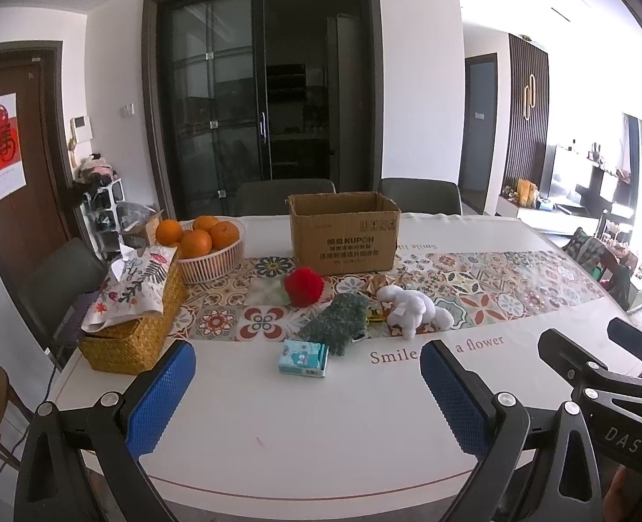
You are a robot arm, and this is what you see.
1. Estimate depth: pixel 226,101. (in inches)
From where the picture was taken, pixel 226,101 is about 59.2 inches away.
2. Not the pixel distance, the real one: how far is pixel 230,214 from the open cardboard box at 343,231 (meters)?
Taking depth into account, pixel 230,214 and the open cardboard box at 343,231 are 1.556 meters apart.
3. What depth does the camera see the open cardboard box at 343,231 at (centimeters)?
In this image, the depth of the open cardboard box at 343,231 is roughly 57.3 centimeters.
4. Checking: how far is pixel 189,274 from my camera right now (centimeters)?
Relative to the camera, pixel 189,274 sits at a depth of 57.4 centimeters.
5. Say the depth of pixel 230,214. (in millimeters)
Relative to the camera, pixel 230,214 sits at a depth of 1925 millimeters.
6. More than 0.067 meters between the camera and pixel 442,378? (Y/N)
Y
